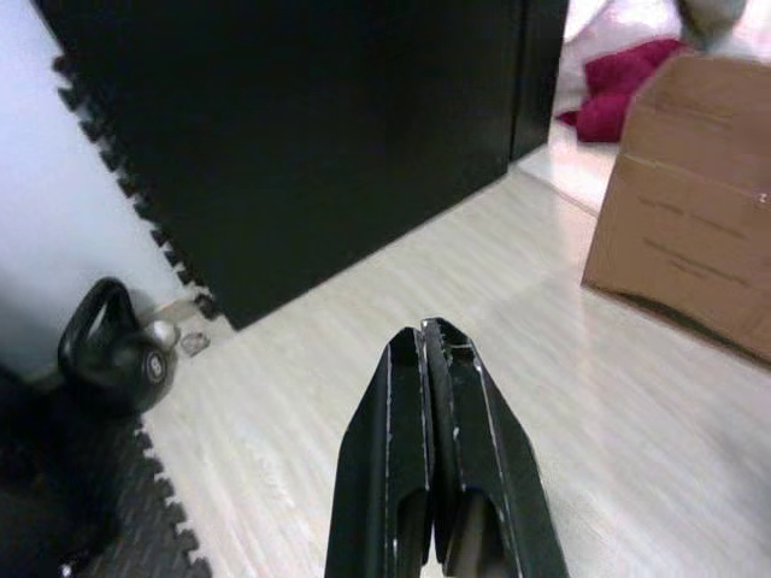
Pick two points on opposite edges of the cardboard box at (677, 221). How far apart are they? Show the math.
Actual size ≈ 42.7 cm
Edge pixels: (677, 58), (677, 311)
Size in pixels = 311 - 58 = 253 px
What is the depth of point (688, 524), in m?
0.725
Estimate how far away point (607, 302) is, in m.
0.983
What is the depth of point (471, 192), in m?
1.194
